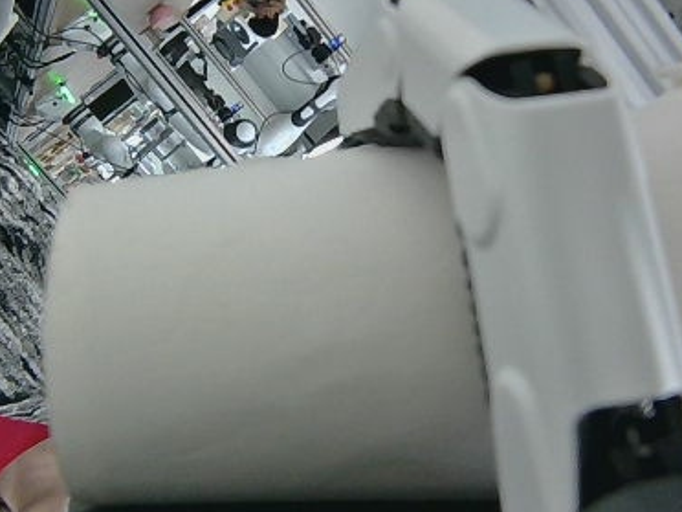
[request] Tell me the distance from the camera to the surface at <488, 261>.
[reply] about 3.9 inches
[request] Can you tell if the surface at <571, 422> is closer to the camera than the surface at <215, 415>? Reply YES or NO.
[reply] YES
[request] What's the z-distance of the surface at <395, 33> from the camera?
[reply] about 4.8 inches
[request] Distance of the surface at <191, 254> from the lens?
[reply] about 4.7 inches
